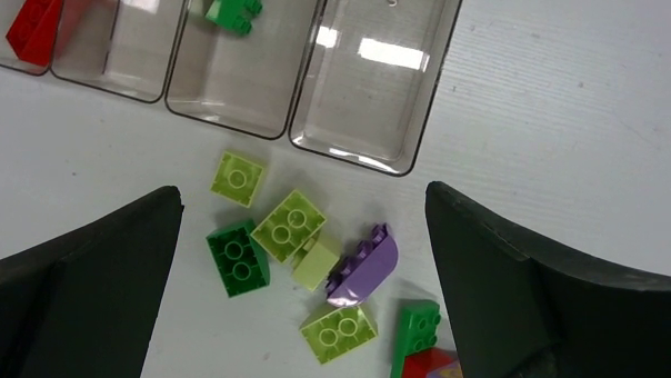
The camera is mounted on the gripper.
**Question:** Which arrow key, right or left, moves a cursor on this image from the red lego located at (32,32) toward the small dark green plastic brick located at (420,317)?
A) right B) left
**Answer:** A

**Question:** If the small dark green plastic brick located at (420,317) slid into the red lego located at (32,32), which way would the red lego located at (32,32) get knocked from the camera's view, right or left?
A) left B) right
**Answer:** A

